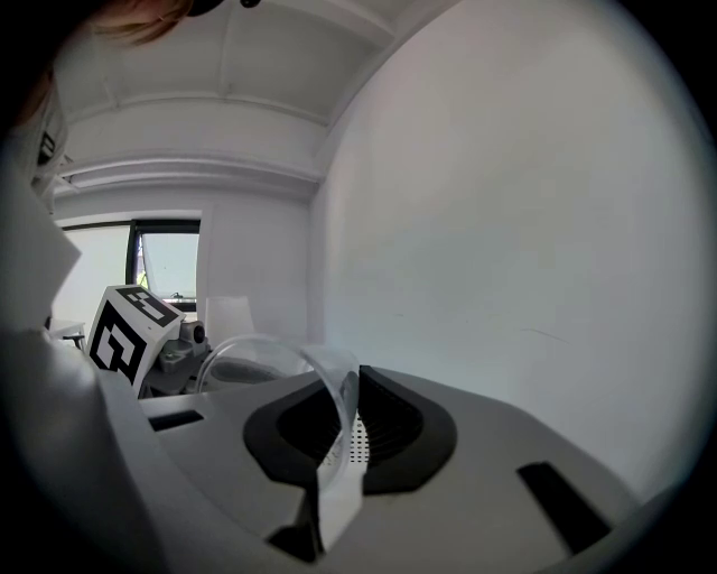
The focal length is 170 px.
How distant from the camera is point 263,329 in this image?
1529mm

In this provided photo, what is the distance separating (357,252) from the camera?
0.862 m

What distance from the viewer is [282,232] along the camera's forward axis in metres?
1.612

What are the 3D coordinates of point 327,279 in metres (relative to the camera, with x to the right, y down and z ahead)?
(-0.231, -0.038, 1.218)

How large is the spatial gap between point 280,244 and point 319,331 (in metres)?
0.949

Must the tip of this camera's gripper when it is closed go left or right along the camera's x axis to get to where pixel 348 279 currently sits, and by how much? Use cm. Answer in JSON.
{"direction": "left", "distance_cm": 5.1}

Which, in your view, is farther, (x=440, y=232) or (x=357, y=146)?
(x=357, y=146)

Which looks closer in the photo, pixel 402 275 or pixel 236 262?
pixel 402 275

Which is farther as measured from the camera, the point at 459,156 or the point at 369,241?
the point at 369,241

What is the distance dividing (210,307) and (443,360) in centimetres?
67.8

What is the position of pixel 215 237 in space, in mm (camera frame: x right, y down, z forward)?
(-1318, -439, 1248)

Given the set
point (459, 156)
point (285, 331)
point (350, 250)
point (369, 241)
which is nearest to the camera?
point (459, 156)

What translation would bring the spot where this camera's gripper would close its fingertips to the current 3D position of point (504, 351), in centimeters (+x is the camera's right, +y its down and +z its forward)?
(34.9, 10.4, 20.4)

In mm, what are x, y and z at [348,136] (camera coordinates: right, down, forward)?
(-72, -1035, 953)

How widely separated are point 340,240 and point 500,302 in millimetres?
906

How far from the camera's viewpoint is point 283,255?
162.7cm

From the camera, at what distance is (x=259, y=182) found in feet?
4.121

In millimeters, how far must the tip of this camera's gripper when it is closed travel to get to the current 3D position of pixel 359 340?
788

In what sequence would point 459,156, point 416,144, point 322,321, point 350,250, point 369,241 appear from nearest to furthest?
point 459,156, point 416,144, point 369,241, point 350,250, point 322,321

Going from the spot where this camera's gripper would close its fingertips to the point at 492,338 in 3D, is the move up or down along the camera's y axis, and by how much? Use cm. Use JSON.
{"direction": "down", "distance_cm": 7.6}

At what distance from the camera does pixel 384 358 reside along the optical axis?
68.2 centimetres

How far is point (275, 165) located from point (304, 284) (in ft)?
3.744

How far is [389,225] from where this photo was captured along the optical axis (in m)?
0.659

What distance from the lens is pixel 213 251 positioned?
124.6cm

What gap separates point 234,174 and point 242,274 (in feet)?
2.926

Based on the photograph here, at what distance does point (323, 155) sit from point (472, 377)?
6.369 feet

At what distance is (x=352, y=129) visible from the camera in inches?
36.13
